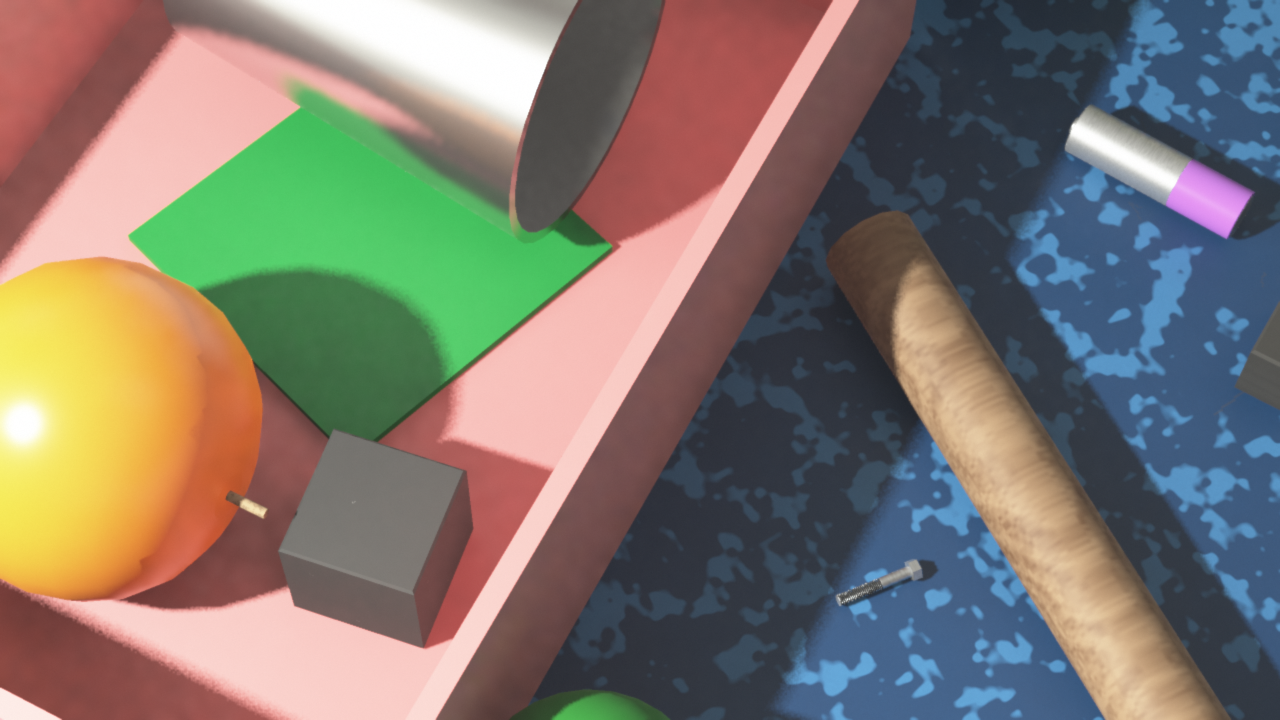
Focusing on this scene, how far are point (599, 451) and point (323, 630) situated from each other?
0.096 meters

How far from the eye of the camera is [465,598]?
1.979ft

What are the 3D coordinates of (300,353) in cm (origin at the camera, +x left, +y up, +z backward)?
(8.7, 0.2, -63.2)

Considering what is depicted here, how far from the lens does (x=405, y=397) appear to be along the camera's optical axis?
0.626 m

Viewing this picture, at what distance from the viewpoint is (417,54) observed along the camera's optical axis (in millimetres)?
594

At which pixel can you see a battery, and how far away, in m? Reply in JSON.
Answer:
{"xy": [1159, 171], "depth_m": 0.653}

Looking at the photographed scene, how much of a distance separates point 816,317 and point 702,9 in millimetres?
102

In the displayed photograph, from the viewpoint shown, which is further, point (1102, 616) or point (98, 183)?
point (98, 183)

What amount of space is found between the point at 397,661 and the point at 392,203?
0.129 metres

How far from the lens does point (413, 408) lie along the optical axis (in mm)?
626

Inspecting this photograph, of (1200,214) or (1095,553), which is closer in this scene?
(1095,553)

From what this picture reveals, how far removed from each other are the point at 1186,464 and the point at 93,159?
29.9cm

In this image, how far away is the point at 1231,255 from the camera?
65.6 centimetres

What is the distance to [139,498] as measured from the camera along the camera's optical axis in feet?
1.794

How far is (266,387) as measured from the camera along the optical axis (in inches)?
24.83

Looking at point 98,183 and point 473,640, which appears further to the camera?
point 98,183

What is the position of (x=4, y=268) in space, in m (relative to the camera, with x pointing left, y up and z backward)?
(0.167, 0.024, -0.647)

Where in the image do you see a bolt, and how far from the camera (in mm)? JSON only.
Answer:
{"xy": [882, 582], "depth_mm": 605}

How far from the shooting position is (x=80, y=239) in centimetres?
65.1
